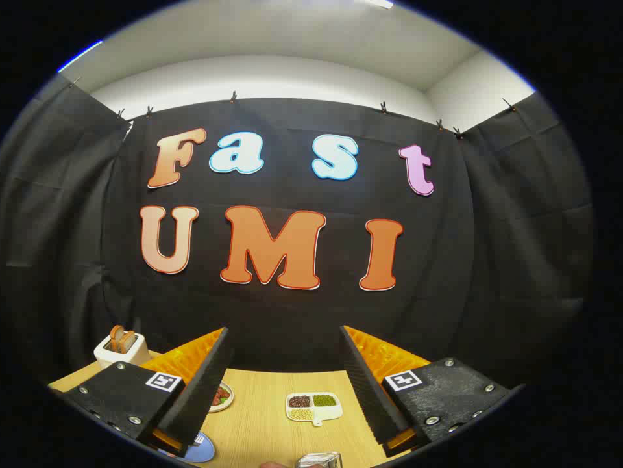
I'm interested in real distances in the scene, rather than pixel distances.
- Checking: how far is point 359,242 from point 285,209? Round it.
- 29 centimeters
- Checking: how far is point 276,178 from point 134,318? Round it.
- 98 centimeters
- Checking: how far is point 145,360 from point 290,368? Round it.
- 54 centimeters
